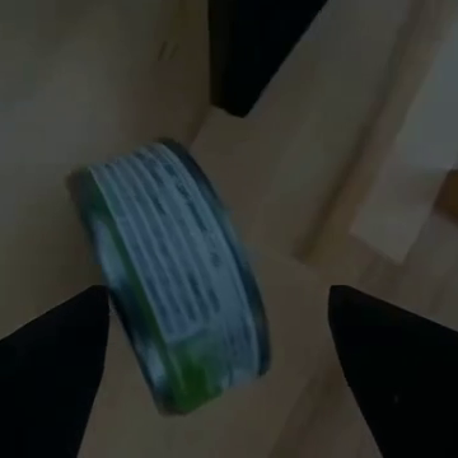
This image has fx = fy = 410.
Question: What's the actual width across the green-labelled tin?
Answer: 0.033 metres

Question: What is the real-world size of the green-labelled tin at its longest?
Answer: 0.066 metres

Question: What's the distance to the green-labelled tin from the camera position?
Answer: 0.097 metres

